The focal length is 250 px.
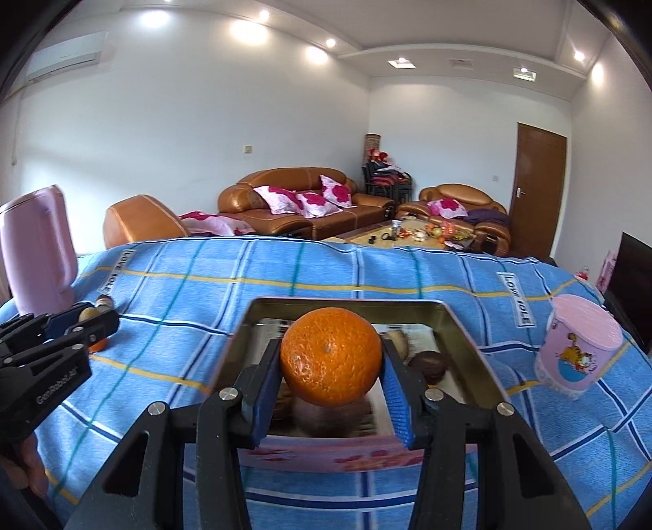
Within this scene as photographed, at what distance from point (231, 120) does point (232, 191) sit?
792mm

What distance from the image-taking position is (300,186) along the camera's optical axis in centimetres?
269.3

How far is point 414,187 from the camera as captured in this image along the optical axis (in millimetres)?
3824

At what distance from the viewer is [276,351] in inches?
4.19

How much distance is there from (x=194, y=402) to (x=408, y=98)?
4.70 m

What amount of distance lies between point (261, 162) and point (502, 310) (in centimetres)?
283.7

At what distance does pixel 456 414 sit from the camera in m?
0.06

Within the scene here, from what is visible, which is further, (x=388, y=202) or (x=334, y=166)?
(x=334, y=166)

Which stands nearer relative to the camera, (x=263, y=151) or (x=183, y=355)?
(x=183, y=355)

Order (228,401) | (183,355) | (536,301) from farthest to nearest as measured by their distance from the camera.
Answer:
(536,301)
(183,355)
(228,401)

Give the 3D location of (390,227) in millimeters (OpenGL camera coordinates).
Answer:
(481, 413, -1863)

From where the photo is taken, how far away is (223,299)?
28.8 cm

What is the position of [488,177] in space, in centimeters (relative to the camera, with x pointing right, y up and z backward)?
(246.7, 158.9, -305.5)

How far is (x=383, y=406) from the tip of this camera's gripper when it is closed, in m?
0.09

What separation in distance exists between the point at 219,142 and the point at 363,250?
2.46 m

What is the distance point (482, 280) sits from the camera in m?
0.29

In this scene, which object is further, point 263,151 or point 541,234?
point 541,234

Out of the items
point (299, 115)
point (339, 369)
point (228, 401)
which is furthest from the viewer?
point (299, 115)

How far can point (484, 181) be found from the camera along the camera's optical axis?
3.11 m

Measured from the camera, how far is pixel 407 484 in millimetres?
116

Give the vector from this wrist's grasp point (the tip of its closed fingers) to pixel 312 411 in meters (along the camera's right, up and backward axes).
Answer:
(-0.011, -0.042, -0.007)

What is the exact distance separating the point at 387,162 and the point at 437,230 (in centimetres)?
246.0

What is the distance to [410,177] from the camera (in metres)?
3.78

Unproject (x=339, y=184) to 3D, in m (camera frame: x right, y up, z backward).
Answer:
(0.140, 1.227, -3.012)

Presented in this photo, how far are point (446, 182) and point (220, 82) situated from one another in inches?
136.55

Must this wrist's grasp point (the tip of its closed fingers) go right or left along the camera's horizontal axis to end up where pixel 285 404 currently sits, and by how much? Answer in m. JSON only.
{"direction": "left", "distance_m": 0.031}

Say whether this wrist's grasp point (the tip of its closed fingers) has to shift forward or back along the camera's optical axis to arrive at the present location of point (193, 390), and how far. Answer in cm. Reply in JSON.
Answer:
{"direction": "forward", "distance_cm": 4.5}
